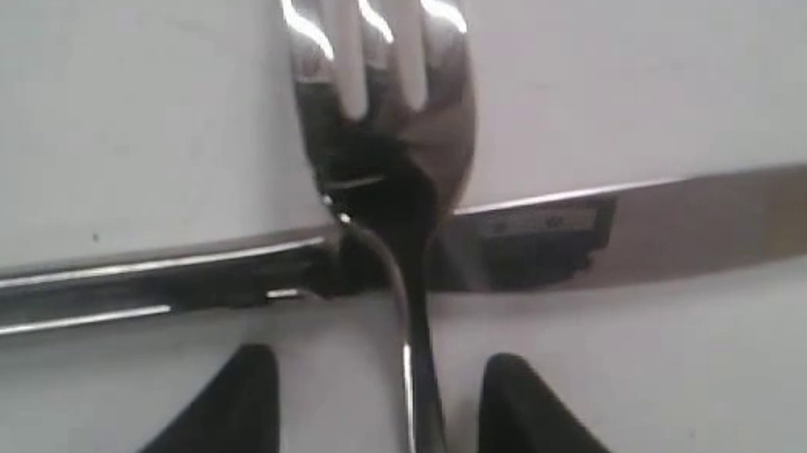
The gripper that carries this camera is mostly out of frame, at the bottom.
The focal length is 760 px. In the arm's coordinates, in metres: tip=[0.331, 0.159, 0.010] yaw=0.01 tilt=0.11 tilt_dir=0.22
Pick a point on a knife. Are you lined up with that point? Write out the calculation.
Knife: at (635, 224)
Going straight down, the gripper lands at: (380, 434)
Error right in the image ≈ 0.039 m
Error up in the image ≈ 0.036 m
Image right, in the arm's axes = (cos(yaw), sin(yaw)) = (cos(0.01), sin(0.01)) = (1.000, 0.010)
Image up, in the arm's axes = (-sin(yaw), cos(yaw)) = (-0.010, 1.000)
Move = error right × image right + error up × image up = 0.039 × (1.000, 0.010) + 0.036 × (-0.010, 1.000) = (0.039, 0.036) m
New position = tip + move = (0.331, 0.159) + (0.039, 0.036) = (0.370, 0.195) m
Length of the move = √(0.039² + 0.036²) = 0.053 m
Lined up (within 0.02 m)? 0.053 ≥ 0.02, so no
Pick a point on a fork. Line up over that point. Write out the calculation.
Fork: at (375, 142)
Going straight down, the gripper lands at: (380, 434)
Error right in the image ≈ -0.002 m
Error up in the image ≈ 0.048 m
Image right, in the arm's axes = (cos(yaw), sin(yaw)) = (cos(0.01), sin(0.01)) = (1.000, 0.010)
Image up, in the arm's axes = (-sin(yaw), cos(yaw)) = (-0.010, 1.000)
Move = error right × image right + error up × image up = -0.002 × (1.000, 0.010) + 0.048 × (-0.010, 1.000) = (-0.002, 0.048) m
New position = tip + move = (0.331, 0.159) + (-0.002, 0.048) = (0.329, 0.207) m
Length of the move = √((-0.002)² + 0.048²) = 0.048 m
Already lined up (within 0.02 m)? 0.048 ≥ 0.02, so no
